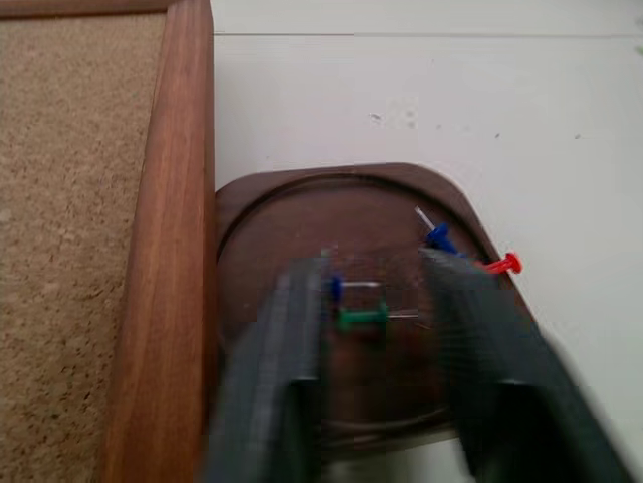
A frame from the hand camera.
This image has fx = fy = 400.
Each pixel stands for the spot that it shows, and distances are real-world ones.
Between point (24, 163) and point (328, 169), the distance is one hundred one millimetres.
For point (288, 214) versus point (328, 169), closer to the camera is point (288, 214).
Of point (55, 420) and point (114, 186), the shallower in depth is point (55, 420).
